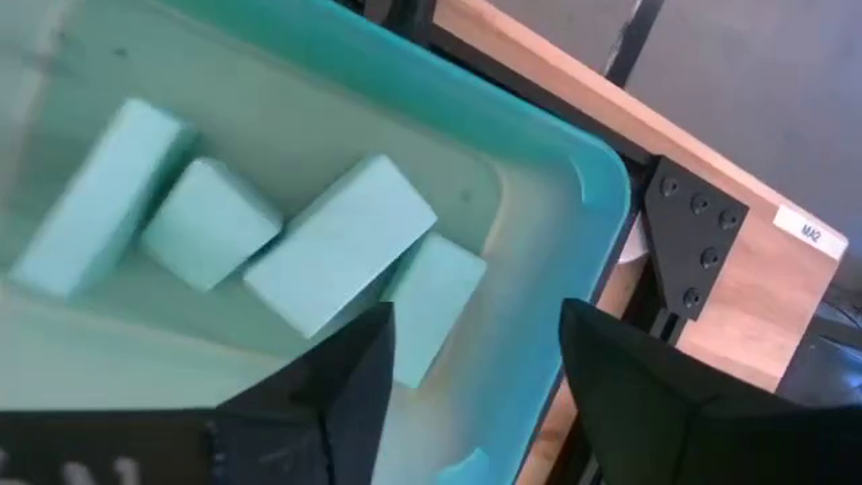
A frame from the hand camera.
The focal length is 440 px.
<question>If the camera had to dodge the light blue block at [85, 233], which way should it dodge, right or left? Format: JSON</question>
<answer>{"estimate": "right"}</answer>
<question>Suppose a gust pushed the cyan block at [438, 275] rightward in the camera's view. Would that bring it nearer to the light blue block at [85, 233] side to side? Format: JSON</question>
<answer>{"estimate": "no"}</answer>
